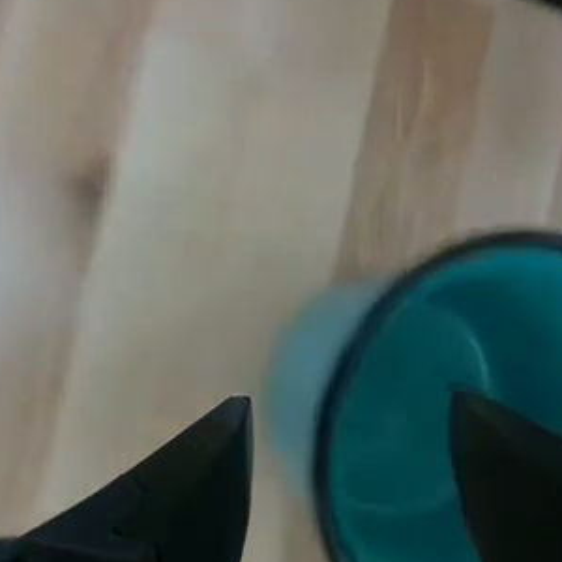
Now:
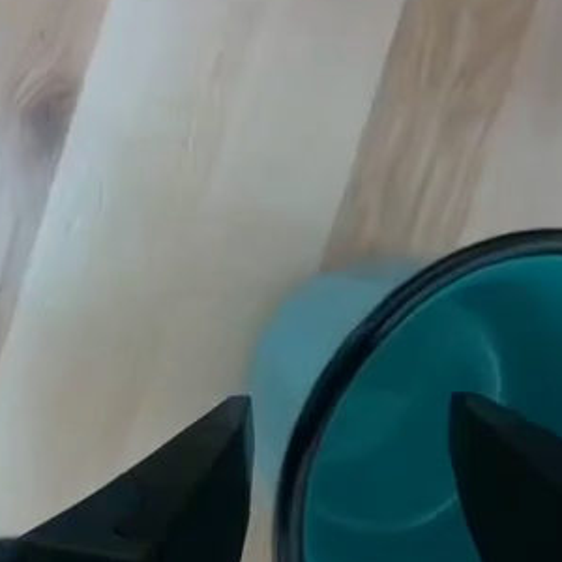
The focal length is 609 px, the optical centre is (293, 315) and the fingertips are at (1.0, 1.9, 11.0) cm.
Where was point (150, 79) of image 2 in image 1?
[172, 149]
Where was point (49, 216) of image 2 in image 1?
[95, 269]
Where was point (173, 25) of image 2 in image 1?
[187, 102]
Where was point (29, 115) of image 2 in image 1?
[75, 188]
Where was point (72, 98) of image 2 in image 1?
[108, 171]
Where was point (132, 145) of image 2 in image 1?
[160, 204]
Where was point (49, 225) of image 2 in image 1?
[95, 277]
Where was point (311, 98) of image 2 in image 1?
[306, 151]
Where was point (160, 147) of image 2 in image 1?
[184, 203]
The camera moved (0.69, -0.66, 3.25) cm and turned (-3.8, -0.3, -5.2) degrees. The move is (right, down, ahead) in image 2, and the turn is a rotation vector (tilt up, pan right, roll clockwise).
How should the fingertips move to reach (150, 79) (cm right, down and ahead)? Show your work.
Match in image 1: (172, 149)
Lens distortion: small
With the camera's turn undone = (172, 149) rotated by (3.8, 0.3, 5.2) degrees = (190, 95)
Disparity in x = 190 - 150 = 40 px
Pixels from centre = 190 - 293 = -103 px
Depth = (focal length × move right - pixels from centre × move ahead) / disparity = (609 × 0.69 - (-103) × 3.25) / 40 = (420.21 - (-334.75)) / 40 = 754.96 / 40 = 18.9 cm
Right of the camera = (x - centre x) × depth / focal length = (150 - 293) × 18.9 / 609 = -4.4 cm
Down from the camera = (y - centre y) × depth / focal length = (79 - 315) × 18.9 / 609 = -7.3 cm
From the fingertips = (right, down, depth) - fingertips = (-4.4, -7.3, 18.9) - (1.0, 1.9, 11.0) = (-5.4, -9.2, 7.9) cm
Is that point where the fingertips would close? no
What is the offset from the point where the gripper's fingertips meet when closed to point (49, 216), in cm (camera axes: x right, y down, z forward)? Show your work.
Match in image 1: (95, 269)
Lens distortion: small
With the camera's turn undone = (95, 269) rotated by (3.8, 0.3, 5.2) degrees = (104, 210)
Disparity in x = 104 - 49 = 55 px
Pixels from centre = 104 - 293 = -189 px
Depth = (focal length × move right - pixels from centre × move ahead) / disparity = (609 × 0.69 - (-189) × 3.25) / 55 = (420.21 - (-614.25)) / 55 = 1034.46 / 55 = 18.8 cm
Right of the camera = (x - centre x) × depth / focal length = (49 - 293) × 18.8 / 609 = -7.5 cm
Down from the camera = (y - centre y) × depth / focal length = (216 - 315) × 18.8 / 609 = -3.1 cm
From the fingertips = (right, down, depth) - fingertips = (-7.5, -3.1, 18.8) - (1.0, 1.9, 11.0) = (-8.5, -5.0, 7.8) cm
Is that point where the fingertips would close? no
